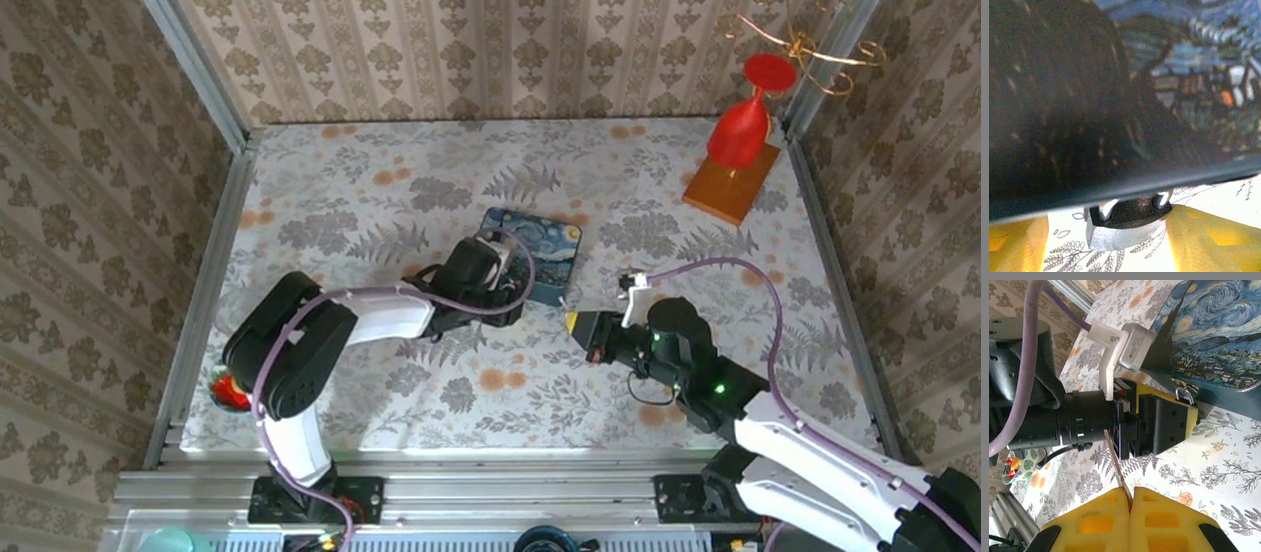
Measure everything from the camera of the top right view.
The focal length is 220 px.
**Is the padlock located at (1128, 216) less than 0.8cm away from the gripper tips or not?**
no

